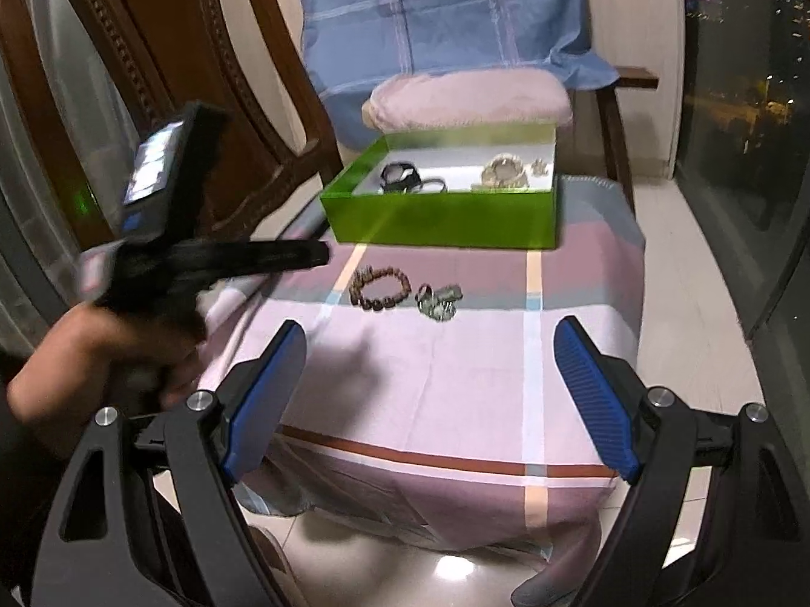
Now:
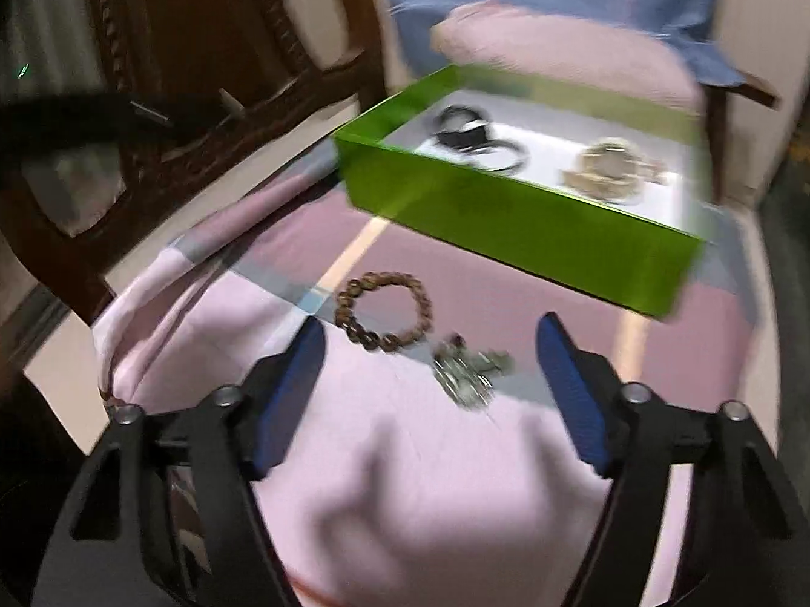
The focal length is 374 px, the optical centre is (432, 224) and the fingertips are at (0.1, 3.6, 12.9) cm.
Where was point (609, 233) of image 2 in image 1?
[509, 211]
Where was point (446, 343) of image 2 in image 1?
[421, 291]
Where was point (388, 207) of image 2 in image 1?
[365, 235]
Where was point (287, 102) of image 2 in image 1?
[280, 182]
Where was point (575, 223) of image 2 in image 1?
[486, 212]
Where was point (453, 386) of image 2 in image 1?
[431, 312]
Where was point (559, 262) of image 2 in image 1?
[482, 236]
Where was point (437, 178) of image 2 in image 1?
[392, 210]
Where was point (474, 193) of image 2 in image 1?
[418, 213]
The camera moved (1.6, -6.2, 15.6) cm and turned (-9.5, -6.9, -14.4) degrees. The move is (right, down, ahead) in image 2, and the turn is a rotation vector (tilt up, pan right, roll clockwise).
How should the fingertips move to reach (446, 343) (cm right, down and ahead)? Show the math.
Same point in image 1: (421, 291)
Lens distortion: small
Corrected for the turn = (421, 291) rotated by (9.5, 6.9, 14.4) degrees = (457, 230)
Shift in y = 230 - 343 = -113 px
Pixels from centre = 230 - 224 = 6 px
Depth = (focal length * move down - pixels from centre * move ahead) / shift = (374 * (-6.2) - 6 * 15.6) / (-113) = (-2318.8 - 93.6) / (-113) = -2412.4 / (-113) = 21.3 cm
Right of the camera ≈ 0.8 cm
Down from the camera ≈ 7.0 cm
Offset = (right, down, depth) - fingertips = (0.8, 7.0, 21.3) - (0.1, 3.6, 12.9) = (0.7, 3.4, 8.4) cm
Is that point where the fingertips would close? no
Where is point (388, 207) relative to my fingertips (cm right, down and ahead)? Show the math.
Same point in image 1: (365, 235)
Lens distortion: small
Corrected for the turn = (365, 235) rotated by (9.5, 6.9, 14.4) degrees = (417, 162)
Shift in y = 162 - 207 = -45 px
Pixels from centre = 162 - 224 = -62 px
Depth = (focal length * move down - pixels from centre * move ahead) / shift = (374 * (-6.2) - (-62) * 15.6) / (-45) = (-2318.8 - (-967.2)) / (-45) = -1351.6 / (-45) = 30.0 cm
Right of the camera = (x - centre x) * depth / focal length = (388 - 432) * 30.0 / 374 = -3.5 cm
Down from the camera = (y - centre y) * depth / focal length = (207 - 224) * 30.0 / 374 = -1.4 cm
Offset = (right, down, depth) - fingertips = (-3.5, -1.4, 30.0) - (0.1, 3.6, 12.9) = (-3.6, -5.0, 17.1) cm
Is that point where the fingertips would close? no
